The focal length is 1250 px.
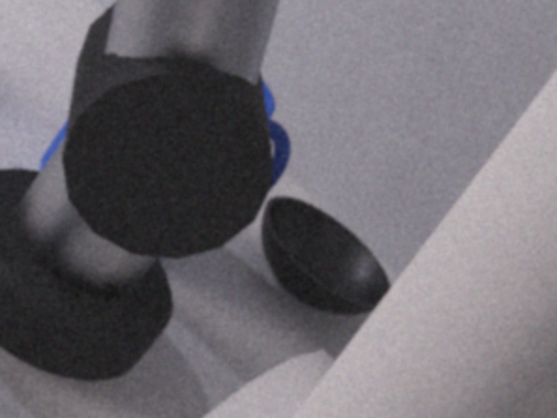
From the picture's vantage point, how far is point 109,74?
50.9 cm

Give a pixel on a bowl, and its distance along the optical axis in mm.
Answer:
(321, 257), 818 mm

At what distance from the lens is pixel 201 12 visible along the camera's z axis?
1.631 feet

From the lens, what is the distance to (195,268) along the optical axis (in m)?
0.721

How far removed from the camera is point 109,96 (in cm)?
49.8

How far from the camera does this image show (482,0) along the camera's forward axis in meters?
0.836

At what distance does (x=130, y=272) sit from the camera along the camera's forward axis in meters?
0.568

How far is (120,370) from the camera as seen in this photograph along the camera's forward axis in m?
0.581

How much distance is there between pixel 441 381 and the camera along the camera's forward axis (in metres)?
0.303
